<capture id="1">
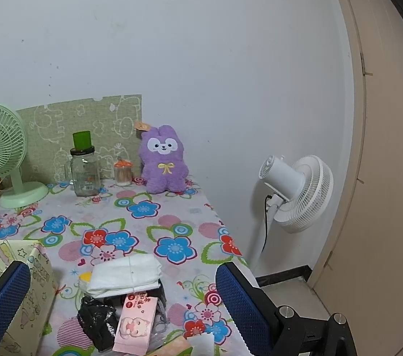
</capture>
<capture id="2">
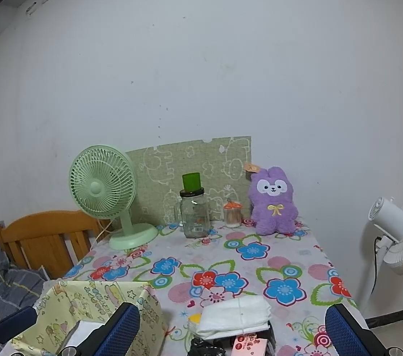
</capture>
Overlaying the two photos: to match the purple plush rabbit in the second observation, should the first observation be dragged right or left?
right

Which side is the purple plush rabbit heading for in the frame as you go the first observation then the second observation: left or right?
right

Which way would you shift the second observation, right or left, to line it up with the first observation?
left

